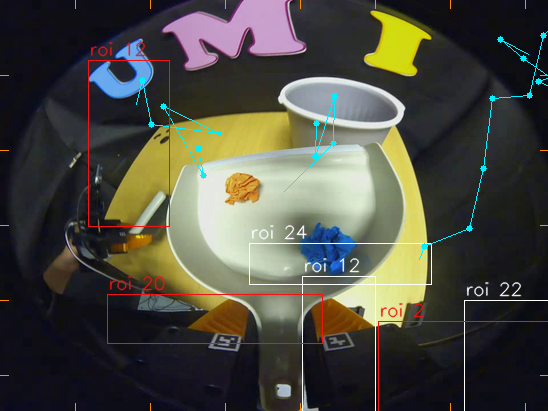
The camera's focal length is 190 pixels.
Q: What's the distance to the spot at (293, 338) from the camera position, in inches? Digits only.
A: 3.0
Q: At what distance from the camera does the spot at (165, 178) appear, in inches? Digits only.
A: 14.2
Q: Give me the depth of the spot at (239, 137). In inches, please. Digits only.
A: 14.7
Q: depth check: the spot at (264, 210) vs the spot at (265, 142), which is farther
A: spot at (265, 142)
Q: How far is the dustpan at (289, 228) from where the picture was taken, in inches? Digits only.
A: 6.1
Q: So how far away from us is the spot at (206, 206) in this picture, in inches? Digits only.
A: 6.9
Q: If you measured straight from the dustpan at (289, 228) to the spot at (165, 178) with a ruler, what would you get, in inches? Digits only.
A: 13.6
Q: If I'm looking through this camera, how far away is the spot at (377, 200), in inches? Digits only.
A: 5.7
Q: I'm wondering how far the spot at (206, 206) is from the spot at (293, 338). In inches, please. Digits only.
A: 5.9
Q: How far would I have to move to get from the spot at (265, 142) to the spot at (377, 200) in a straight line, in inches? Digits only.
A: 10.7
